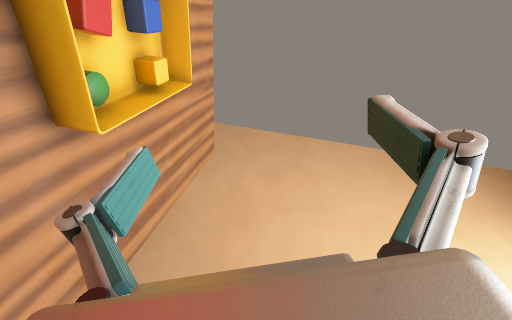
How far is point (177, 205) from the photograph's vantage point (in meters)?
1.252

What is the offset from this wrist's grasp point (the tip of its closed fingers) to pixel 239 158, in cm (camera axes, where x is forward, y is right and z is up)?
(150.3, -10.7, -0.4)

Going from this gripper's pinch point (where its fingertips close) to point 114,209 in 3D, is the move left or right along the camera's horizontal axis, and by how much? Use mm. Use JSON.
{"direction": "left", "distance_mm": 72}

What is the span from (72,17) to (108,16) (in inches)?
1.81

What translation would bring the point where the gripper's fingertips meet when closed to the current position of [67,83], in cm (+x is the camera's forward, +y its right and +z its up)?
(13.0, -22.0, 7.5)

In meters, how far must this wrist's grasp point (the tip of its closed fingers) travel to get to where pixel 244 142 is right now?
1.707

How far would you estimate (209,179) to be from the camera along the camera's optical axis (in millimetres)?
1453

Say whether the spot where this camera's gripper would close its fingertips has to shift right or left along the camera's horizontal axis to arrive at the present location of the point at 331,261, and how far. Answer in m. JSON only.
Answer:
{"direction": "right", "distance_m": 0.017}

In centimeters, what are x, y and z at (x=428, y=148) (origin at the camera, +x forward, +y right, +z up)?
(11.0, 7.3, 0.5)

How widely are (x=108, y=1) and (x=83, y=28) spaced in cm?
5.8

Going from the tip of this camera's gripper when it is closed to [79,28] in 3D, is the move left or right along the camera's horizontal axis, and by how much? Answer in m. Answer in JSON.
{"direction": "left", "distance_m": 0.219}

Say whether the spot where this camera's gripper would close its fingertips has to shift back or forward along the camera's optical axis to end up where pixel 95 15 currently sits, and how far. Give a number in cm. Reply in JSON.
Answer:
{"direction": "forward", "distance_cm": 15.8}

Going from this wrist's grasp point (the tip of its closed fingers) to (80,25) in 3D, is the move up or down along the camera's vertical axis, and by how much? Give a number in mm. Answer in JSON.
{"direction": "up", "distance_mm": 152}

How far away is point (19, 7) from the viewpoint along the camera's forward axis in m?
0.268

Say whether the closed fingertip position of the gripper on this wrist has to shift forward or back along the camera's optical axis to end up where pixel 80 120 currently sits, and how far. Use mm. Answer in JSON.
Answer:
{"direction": "forward", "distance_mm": 153}

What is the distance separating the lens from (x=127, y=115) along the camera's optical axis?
38.7 cm

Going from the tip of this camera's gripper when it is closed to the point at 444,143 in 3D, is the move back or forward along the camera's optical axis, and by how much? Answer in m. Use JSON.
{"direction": "back", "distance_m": 0.070}

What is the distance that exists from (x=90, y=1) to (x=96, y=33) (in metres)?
0.037

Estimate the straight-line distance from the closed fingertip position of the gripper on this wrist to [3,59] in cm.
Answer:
30.1

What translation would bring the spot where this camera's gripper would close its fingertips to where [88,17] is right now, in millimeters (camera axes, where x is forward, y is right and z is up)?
(148, -208, 163)
